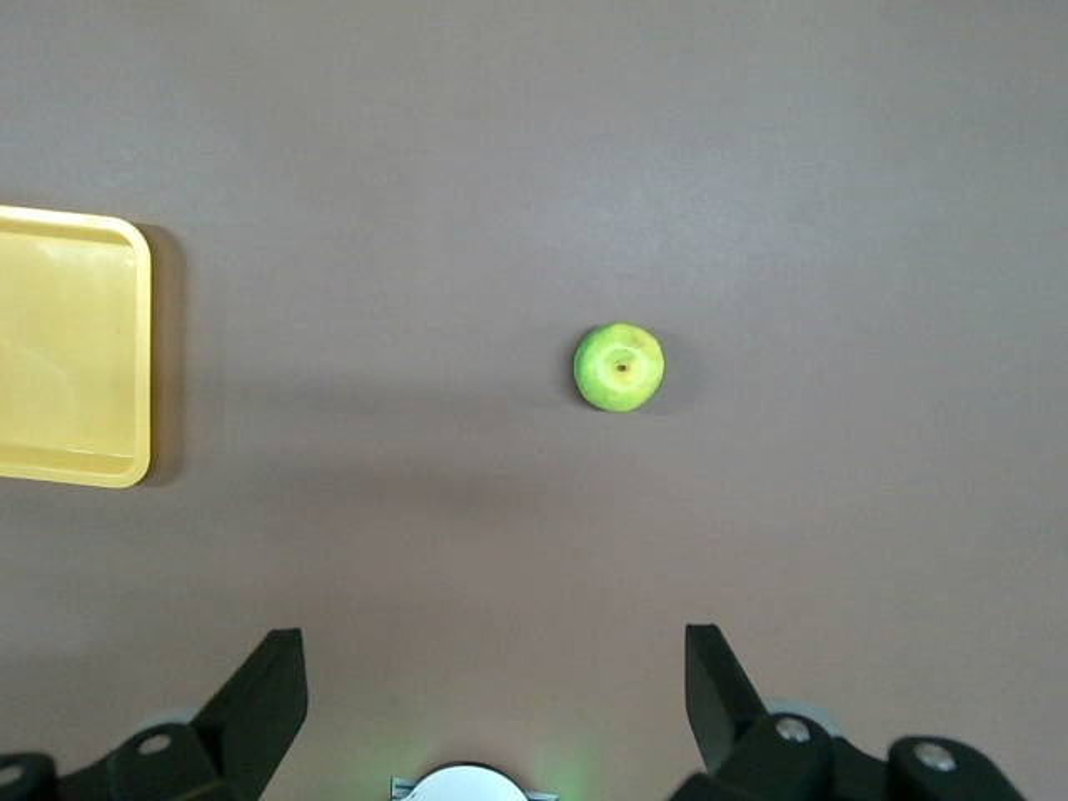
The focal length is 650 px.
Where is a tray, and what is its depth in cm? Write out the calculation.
Pixel: (75, 271)
Opposite edges: (75, 214), (75, 483)
Size in the image = 483 - 214 = 269 px
Actual size ≈ 26.3 cm
Depth = focal length * actual size / size in the image = 650 * 26.3 / 269 = 63.6 cm
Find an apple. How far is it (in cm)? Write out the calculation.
Pixel: (618, 357)
Opposite edges: (574, 367), (663, 367)
Size in the image = 663 - 574 = 89 px
Actual size ≈ 7.8 cm
Depth = focal length * actual size / size in the image = 650 * 7.8 / 89 = 57.0 cm
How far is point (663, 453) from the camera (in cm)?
64.5
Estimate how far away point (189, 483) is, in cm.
67.1
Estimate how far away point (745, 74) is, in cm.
58.0
